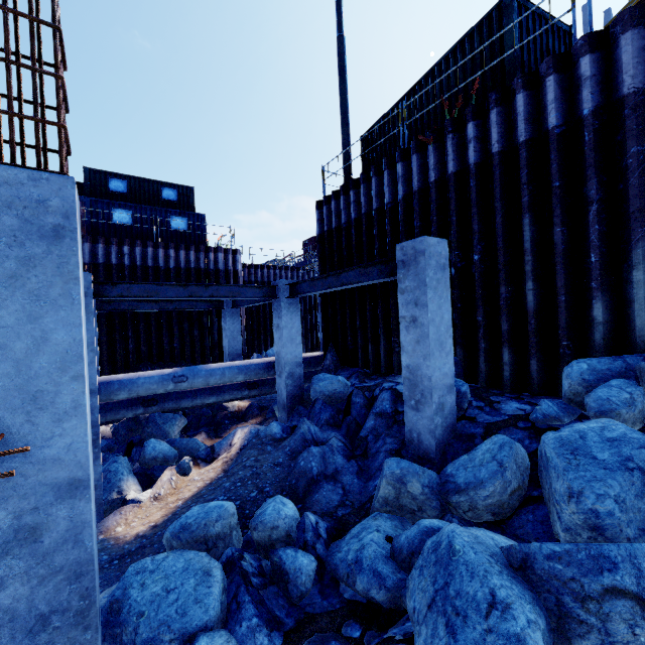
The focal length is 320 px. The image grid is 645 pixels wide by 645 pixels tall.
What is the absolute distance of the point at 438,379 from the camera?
5211 mm

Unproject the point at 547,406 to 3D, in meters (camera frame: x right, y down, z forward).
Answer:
(3.45, 1.29, 4.95)

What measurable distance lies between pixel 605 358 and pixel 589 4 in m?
5.94

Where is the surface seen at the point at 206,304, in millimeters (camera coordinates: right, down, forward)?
(-4760, -721, 13188)

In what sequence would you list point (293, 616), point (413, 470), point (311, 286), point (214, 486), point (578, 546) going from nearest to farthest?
point (578, 546) < point (293, 616) < point (413, 470) < point (214, 486) < point (311, 286)

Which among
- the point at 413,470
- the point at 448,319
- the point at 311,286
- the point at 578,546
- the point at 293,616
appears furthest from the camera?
the point at 311,286

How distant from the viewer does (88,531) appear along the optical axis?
261cm

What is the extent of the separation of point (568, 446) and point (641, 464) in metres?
0.54

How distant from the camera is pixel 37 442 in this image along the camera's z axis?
96.6 inches

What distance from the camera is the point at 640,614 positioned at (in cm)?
200

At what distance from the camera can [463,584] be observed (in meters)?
2.36

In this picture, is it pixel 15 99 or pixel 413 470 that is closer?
pixel 15 99

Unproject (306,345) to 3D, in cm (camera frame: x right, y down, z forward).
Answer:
(-125, 181, 2577)

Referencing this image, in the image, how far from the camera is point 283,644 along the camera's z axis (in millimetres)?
3012

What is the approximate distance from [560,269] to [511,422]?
2840 millimetres

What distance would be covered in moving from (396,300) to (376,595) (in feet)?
22.4

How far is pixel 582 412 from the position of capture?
491 cm

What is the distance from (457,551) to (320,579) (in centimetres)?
194

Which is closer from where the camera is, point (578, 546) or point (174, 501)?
point (578, 546)

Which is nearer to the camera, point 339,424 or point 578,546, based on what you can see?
point 578,546

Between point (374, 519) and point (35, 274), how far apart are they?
4375 millimetres

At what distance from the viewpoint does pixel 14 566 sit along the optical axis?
2.36m

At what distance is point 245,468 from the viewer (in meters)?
6.41
